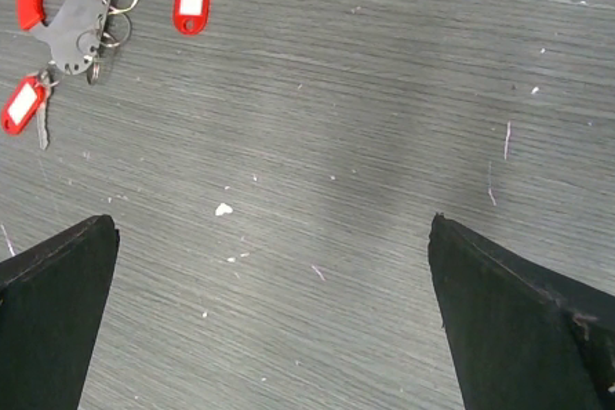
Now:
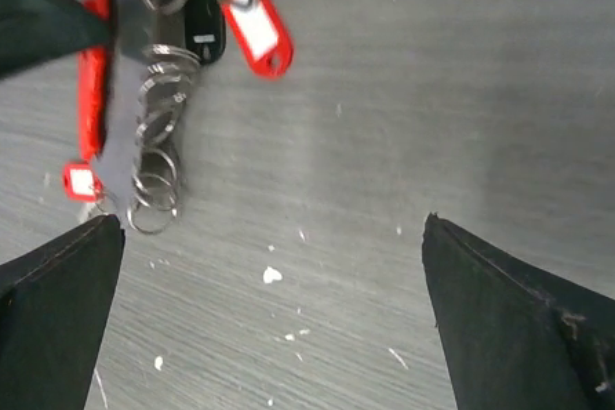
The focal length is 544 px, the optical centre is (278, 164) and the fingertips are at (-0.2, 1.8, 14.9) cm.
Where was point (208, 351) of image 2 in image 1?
[153, 274]
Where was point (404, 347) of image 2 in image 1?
[324, 264]
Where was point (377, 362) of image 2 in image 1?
[301, 276]
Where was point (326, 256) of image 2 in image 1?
[272, 195]
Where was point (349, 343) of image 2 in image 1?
[281, 262]
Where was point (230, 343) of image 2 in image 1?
[176, 266]
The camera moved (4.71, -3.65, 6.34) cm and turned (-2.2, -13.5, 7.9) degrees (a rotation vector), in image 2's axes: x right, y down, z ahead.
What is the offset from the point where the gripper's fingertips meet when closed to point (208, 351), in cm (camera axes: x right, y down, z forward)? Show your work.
In image 1: (153, 274)
Lens distortion: small
Without the rotation = (153, 274) rotated by (2.2, 13.5, -7.9) degrees = (298, 257)
Parallax in y = 257 - 351 = -94 px
Pixels from centre = 257 - 164 = 93 px
Depth = (focal length · move down - pixels from centre · move ahead) / parallax = (544 · (-3.65) - 93 · 6.34) / (-94) = (-1985.6 - 589.62) / (-94) = -2575.22 / (-94) = 27.4 cm
Right of the camera = (x - centre x) · depth / focal length = (208 - 278) · 27.4 / 544 = -3.5 cm
Down from the camera = (y - centre y) · depth / focal length = (351 - 164) · 27.4 / 544 = 9.4 cm
From the fingertips = (right, down, depth) - fingertips = (-3.5, 9.4, 27.4) - (-0.2, 1.8, 14.9) = (-3.3, 7.6, 12.5) cm
Would closing now pinch that exact spot? no
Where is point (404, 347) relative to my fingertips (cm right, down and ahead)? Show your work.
In image 1: (324, 264)
Lens distortion: small
Without the rotation = (324, 264) rotated by (2.2, 13.5, -7.9) degrees = (470, 230)
Parallax in y = 230 - 347 = -117 px
Pixels from centre = 230 - 164 = 66 px
Depth = (focal length · move down - pixels from centre · move ahead) / parallax = (544 · (-3.65) - 66 · 6.34) / (-117) = (-1985.6 - 418.44) / (-117) = -2404.04 / (-117) = 20.5 cm
Right of the camera = (x - centre x) · depth / focal length = (404 - 278) · 20.5 / 544 = 4.7 cm
Down from the camera = (y - centre y) · depth / focal length = (347 - 164) · 20.5 / 544 = 6.9 cm
From the fingertips = (right, down, depth) - fingertips = (4.7, 6.9, 20.5) - (-0.2, 1.8, 14.9) = (4.9, 5.1, 5.6) cm
Would closing now pinch that exact spot? no
